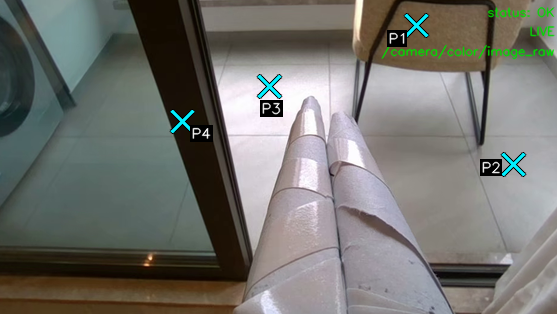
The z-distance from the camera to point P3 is 6.8 ft.
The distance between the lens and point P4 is 2.5 ft.
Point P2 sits 5.3 ft from the camera.
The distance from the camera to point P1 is 4.1 ft.
